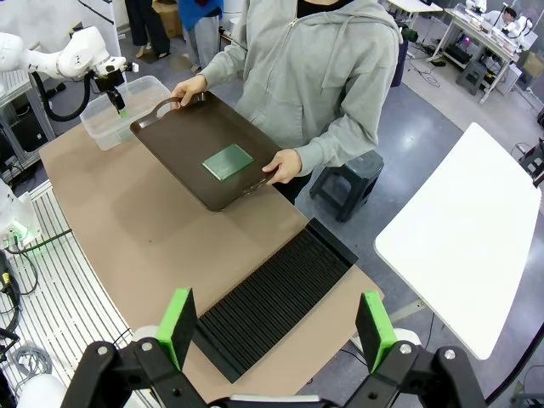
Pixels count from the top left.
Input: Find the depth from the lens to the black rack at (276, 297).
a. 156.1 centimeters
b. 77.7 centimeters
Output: b
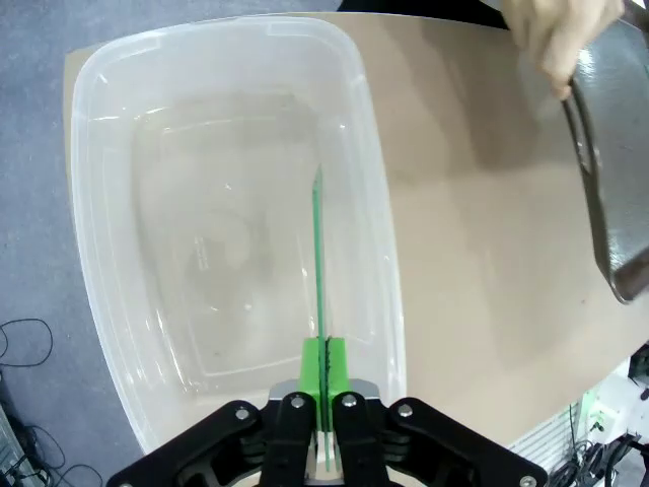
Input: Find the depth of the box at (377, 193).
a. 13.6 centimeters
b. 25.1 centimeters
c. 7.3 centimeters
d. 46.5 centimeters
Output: b
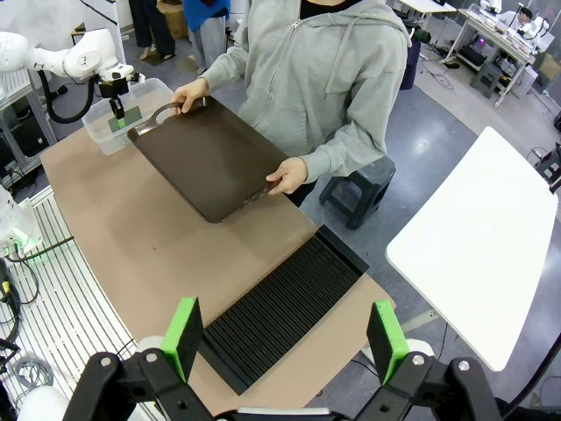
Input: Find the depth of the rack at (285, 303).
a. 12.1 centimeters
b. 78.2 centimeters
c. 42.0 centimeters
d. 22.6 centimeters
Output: b
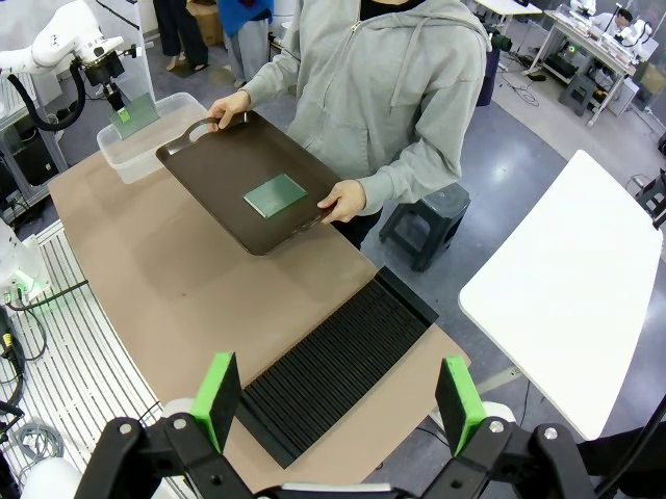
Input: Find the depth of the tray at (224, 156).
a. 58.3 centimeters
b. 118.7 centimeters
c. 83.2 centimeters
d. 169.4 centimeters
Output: c
